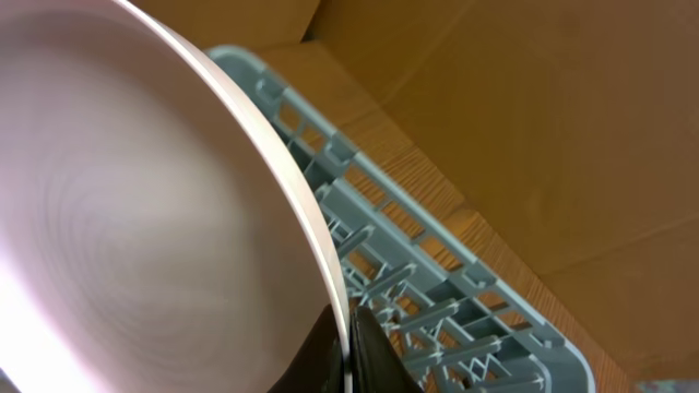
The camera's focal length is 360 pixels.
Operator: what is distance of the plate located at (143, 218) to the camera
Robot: Its depth is about 12.0 cm.
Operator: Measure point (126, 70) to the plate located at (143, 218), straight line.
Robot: About 4.9 cm apart.
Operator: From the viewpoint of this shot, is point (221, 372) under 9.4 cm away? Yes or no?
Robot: No.
